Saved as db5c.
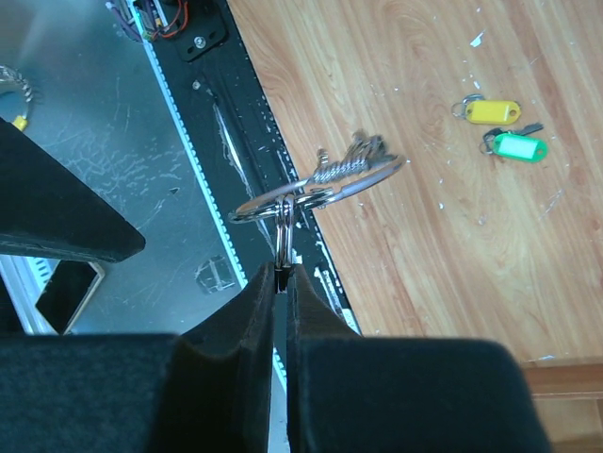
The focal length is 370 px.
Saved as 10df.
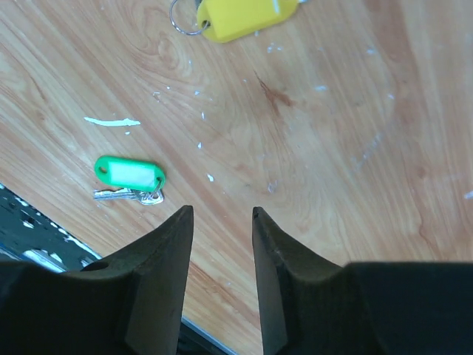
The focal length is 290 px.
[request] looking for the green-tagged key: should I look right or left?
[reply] left
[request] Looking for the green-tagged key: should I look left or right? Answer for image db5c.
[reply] right
